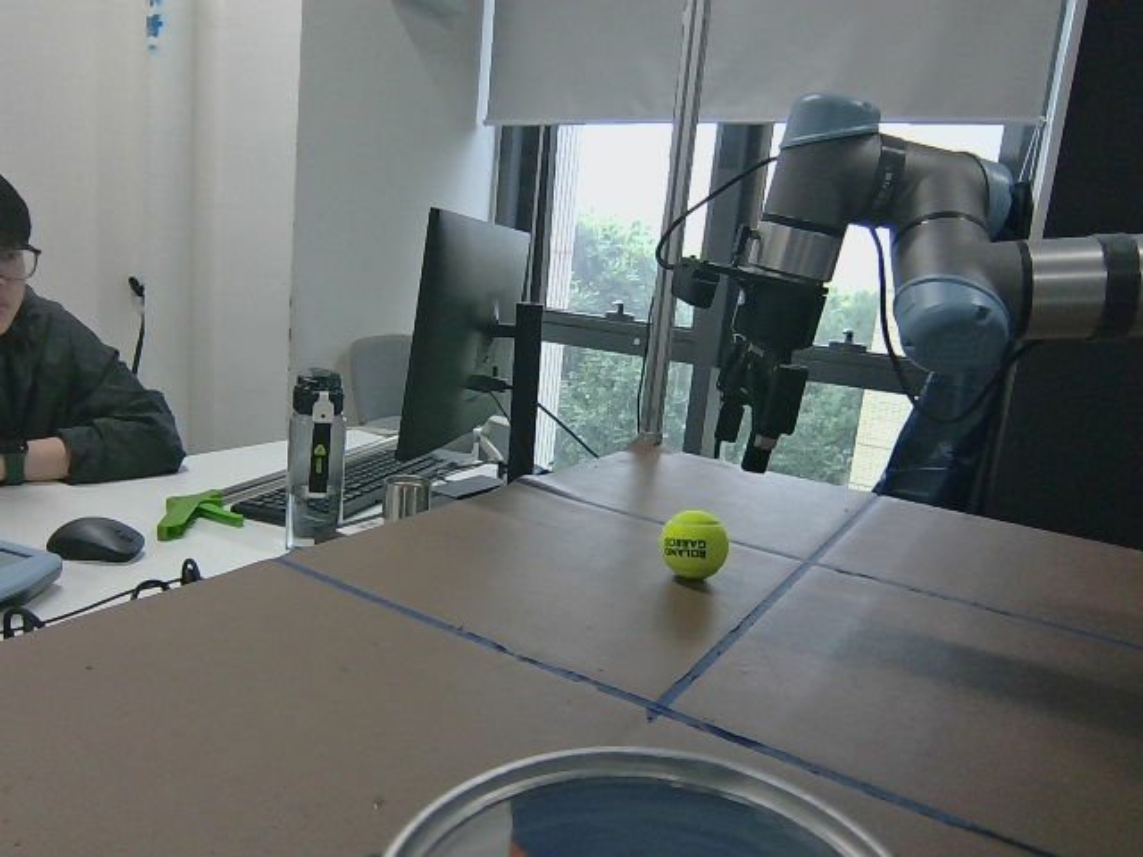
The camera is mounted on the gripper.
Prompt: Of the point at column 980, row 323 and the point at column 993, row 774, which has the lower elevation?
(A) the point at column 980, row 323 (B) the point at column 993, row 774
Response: (B)

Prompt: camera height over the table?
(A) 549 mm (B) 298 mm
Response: (B)

